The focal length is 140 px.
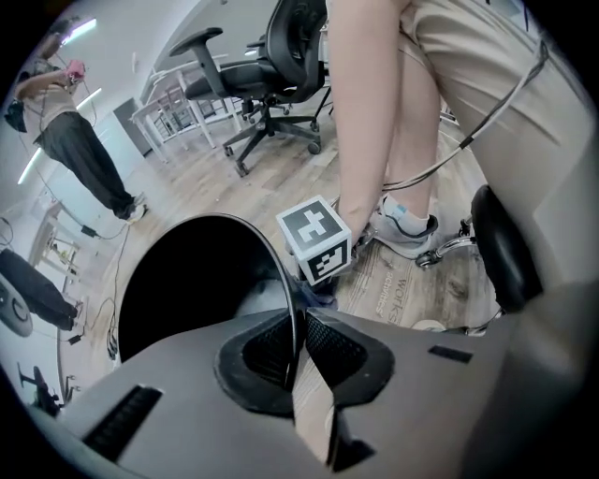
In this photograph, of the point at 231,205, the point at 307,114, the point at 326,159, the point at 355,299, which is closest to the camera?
the point at 355,299

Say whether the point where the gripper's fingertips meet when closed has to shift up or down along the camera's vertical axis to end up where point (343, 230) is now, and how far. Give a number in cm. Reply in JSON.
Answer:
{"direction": "up", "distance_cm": 6.3}

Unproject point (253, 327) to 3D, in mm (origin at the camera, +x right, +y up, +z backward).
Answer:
(-28, -52, -73)

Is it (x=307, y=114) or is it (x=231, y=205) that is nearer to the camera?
(x=231, y=205)

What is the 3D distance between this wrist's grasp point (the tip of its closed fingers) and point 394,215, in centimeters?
27.2

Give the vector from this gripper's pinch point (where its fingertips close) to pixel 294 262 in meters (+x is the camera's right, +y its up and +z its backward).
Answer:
(-0.025, -0.008, -0.260)

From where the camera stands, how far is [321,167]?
0.58 m

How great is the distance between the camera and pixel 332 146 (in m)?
0.69

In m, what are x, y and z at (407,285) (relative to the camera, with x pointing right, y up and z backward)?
(0.262, -0.115, -0.289)

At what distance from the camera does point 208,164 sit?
2.816 feet

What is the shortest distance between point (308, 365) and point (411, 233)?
36.5 cm

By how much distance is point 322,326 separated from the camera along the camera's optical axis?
0.280ft

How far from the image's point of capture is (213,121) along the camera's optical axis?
6.270 ft

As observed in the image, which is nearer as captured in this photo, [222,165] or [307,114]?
[222,165]

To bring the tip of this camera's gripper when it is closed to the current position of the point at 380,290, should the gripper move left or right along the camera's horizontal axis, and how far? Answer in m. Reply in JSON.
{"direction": "right", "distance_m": 0.181}

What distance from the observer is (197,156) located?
1045 millimetres

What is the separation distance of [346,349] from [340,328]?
0.01m

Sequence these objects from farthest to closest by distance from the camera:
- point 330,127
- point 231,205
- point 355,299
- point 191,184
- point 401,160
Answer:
point 330,127, point 191,184, point 231,205, point 355,299, point 401,160

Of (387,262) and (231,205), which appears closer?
(387,262)

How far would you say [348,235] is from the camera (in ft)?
0.49

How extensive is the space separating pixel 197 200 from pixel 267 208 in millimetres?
433

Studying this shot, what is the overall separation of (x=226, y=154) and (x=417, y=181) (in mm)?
1083

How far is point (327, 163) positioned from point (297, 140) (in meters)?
0.36

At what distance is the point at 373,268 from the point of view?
329 mm

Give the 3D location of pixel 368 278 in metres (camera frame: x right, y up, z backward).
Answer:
(0.164, -0.096, -0.319)

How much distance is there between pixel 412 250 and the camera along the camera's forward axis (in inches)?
11.85

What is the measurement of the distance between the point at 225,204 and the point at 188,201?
11.88 inches
